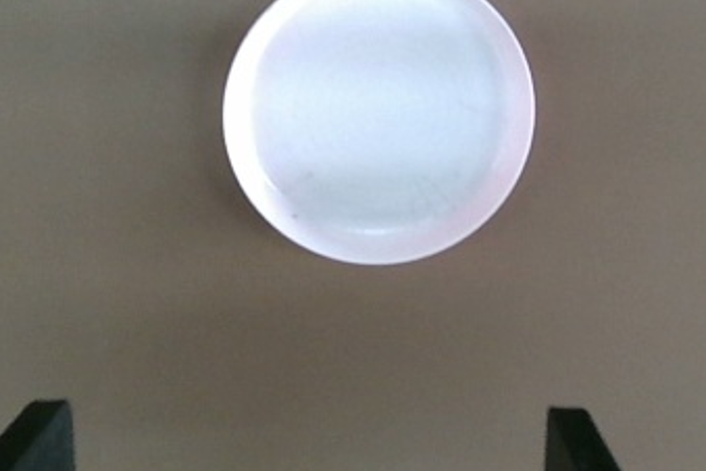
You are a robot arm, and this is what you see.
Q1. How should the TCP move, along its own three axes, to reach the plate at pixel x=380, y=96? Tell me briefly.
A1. It's 20 mm right, 43 mm up and 334 mm forward.

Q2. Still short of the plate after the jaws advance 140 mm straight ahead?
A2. Yes

